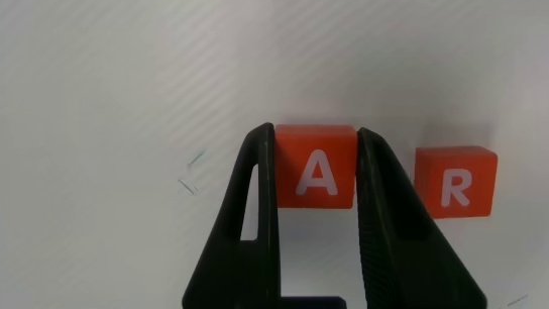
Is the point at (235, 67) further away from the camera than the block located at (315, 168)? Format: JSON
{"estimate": true}
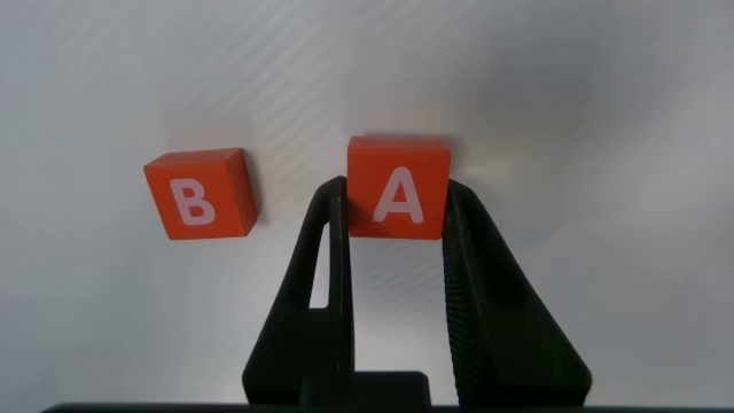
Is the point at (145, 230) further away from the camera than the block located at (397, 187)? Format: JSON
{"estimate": true}
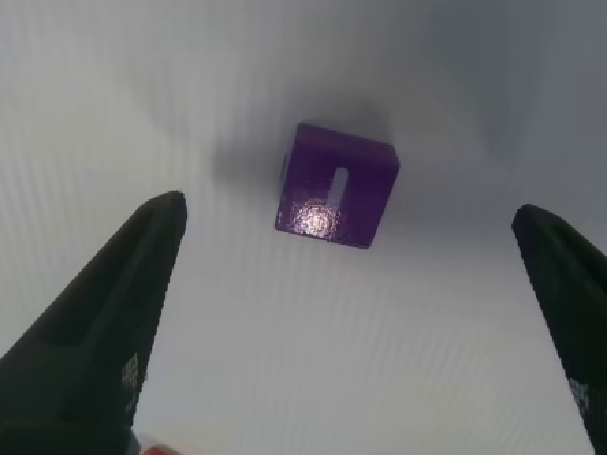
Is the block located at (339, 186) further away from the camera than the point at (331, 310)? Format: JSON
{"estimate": false}
